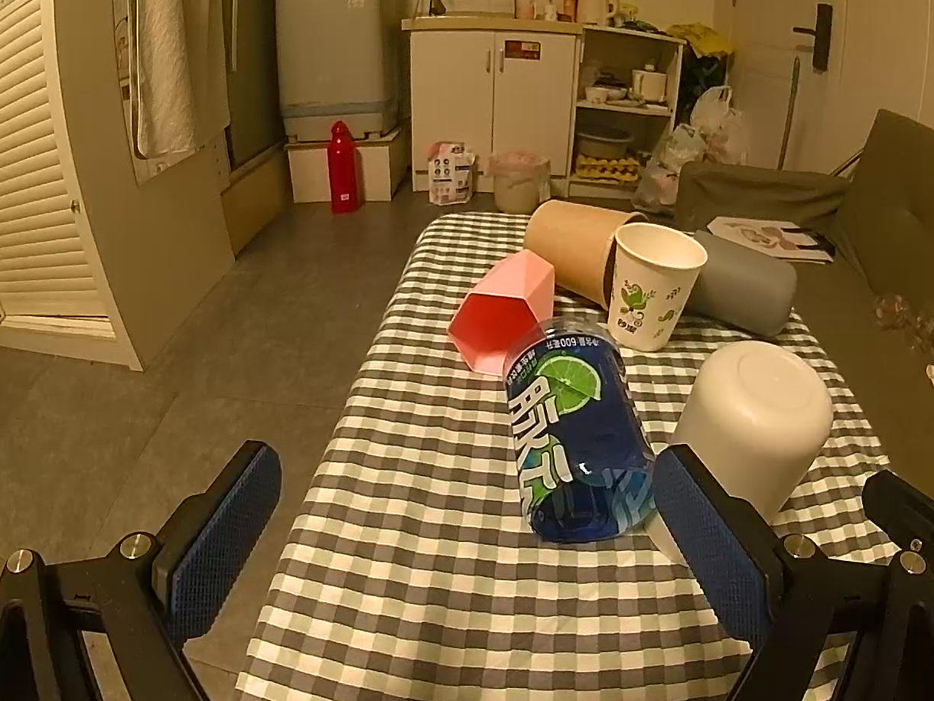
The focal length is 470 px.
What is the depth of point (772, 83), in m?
1.496
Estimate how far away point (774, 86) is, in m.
1.487
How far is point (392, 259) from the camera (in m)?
1.585
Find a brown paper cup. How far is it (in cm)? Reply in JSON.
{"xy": [569, 235], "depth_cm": 38.1}
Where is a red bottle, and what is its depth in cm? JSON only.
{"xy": [340, 155], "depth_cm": 184.6}
